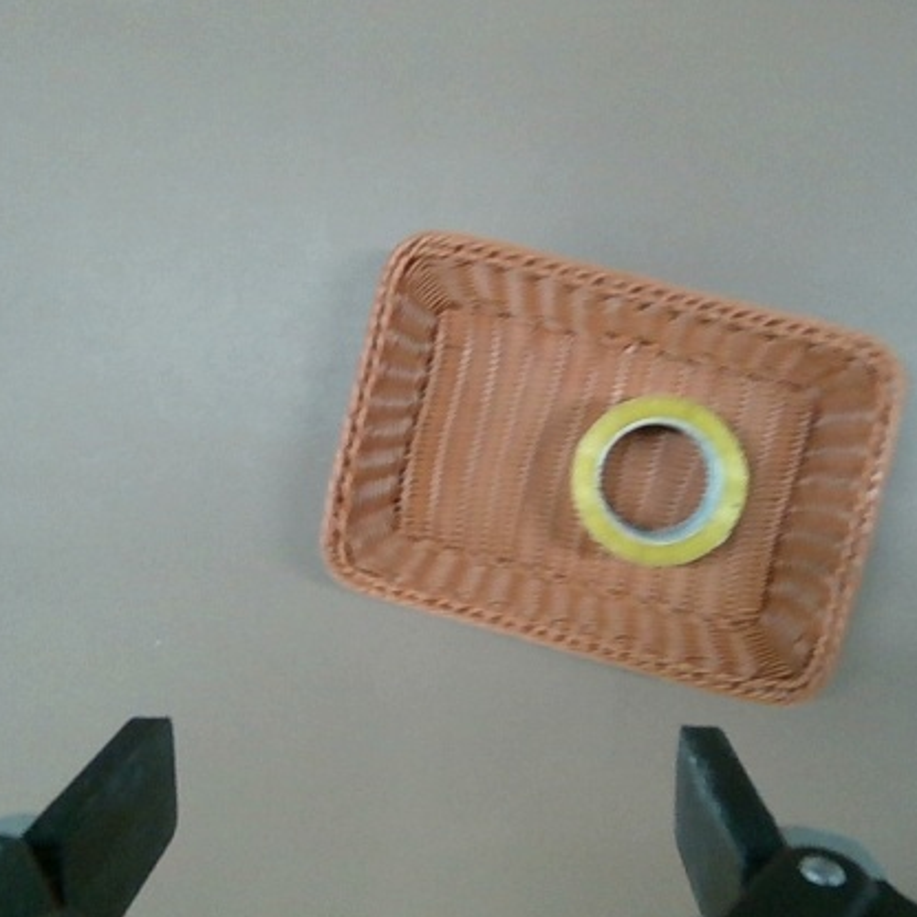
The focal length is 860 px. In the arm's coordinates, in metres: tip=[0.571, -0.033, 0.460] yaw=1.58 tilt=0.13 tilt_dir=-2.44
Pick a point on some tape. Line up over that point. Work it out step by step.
Tape: pixel (673, 545)
Going straight down, the gripper lands at: (523, 544)
Gap right in the image: about 0.103 m
Gap up in the image: about 0.001 m
Image right, in the arm's axes = (cos(yaw), sin(yaw)) = (cos(1.58), sin(1.58)) = (-0.009, 1.000)
Image up, in the arm's axes = (-sin(yaw), cos(yaw)) = (-1.000, -0.009)
Move = gap right * image right + gap up * image up = 0.103 * (-0.009, 1.000) + 0.001 * (-1.000, -0.009) = (-0.002, 0.103) m
Goal = tip + move = (0.571, -0.033) + (-0.002, 0.103) = (0.569, 0.070) m
Distance to move = sqrt((-0.002)^2 + 0.103^2) = 0.103 m
Lined up already (within 0.02 m)? 0.103 >= 0.02, so no
